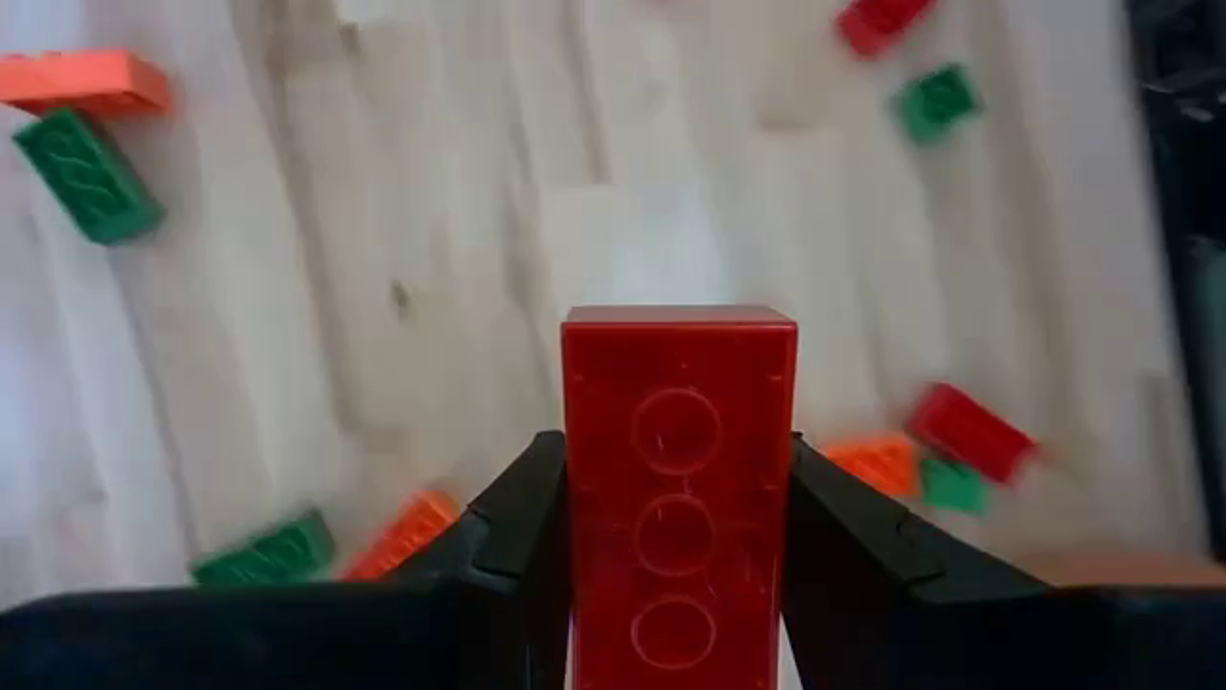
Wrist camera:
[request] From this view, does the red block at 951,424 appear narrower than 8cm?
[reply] yes
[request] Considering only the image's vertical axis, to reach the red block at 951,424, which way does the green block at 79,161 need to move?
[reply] down
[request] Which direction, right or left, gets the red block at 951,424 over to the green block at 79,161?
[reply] left
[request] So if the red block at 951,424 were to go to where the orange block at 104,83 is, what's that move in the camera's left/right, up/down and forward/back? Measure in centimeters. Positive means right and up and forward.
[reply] -43.8, 17.3, -3.9
